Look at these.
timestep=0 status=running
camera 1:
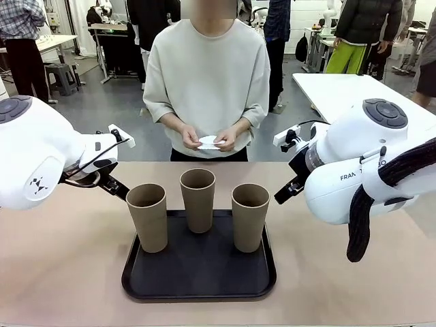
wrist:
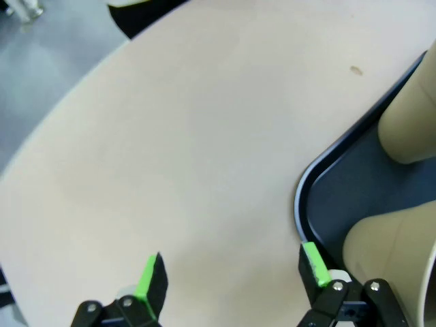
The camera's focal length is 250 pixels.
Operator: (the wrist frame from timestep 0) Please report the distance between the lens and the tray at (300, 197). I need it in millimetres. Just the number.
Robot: 233
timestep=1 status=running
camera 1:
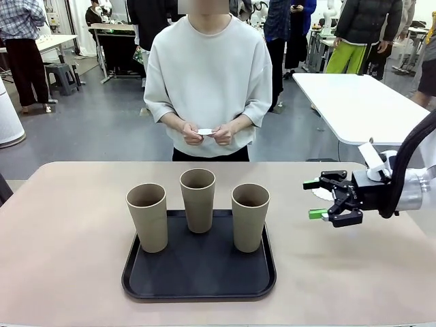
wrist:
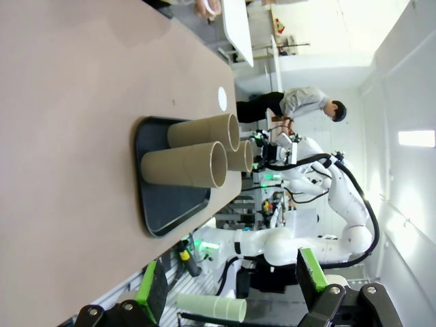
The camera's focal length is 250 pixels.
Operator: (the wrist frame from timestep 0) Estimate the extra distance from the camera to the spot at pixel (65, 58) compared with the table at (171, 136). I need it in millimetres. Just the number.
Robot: 878
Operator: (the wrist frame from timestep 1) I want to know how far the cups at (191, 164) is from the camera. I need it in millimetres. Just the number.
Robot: 427
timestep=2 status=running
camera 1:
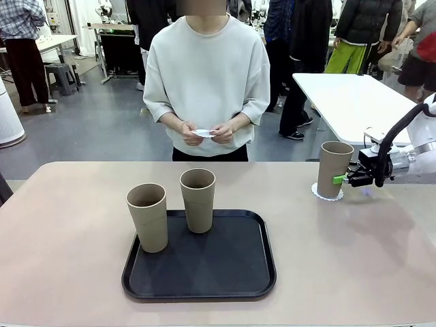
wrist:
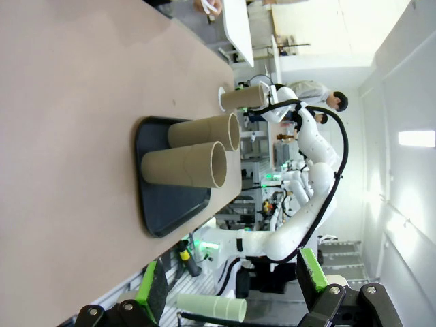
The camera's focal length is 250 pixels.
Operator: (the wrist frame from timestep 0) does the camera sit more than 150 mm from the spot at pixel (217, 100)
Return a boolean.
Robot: True
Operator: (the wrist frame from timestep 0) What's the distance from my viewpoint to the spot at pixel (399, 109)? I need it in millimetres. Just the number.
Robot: 179
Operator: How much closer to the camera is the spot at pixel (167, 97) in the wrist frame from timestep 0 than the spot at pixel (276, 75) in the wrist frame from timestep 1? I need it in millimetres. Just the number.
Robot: 2950
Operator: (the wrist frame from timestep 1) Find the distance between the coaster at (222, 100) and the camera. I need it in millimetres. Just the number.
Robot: 962
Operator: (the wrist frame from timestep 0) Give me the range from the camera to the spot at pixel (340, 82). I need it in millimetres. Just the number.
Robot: 247
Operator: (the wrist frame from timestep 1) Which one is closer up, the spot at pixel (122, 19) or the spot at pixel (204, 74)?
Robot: spot at pixel (122, 19)
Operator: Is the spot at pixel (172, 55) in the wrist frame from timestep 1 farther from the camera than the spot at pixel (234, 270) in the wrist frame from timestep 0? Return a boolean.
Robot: True
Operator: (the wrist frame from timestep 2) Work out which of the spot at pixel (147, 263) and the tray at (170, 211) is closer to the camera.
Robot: spot at pixel (147, 263)
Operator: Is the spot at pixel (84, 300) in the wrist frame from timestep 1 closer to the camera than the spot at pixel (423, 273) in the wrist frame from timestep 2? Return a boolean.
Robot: True
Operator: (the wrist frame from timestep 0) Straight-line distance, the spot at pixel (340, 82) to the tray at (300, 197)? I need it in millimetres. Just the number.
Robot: 143
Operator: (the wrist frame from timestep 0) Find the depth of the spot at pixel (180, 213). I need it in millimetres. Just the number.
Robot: 252
